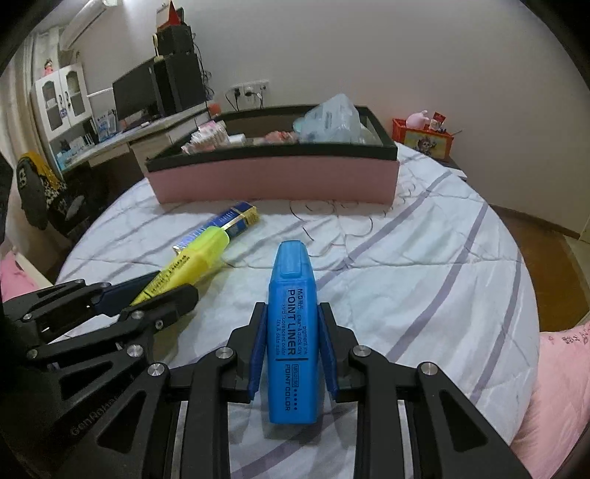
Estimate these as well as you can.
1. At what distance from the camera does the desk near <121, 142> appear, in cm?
91 cm
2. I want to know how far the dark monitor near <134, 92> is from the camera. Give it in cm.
103 cm
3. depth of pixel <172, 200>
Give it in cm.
25 cm
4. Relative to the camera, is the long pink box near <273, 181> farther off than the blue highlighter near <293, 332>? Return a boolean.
true
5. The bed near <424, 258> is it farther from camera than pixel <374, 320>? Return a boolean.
true
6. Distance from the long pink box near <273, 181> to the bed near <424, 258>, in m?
0.15 m
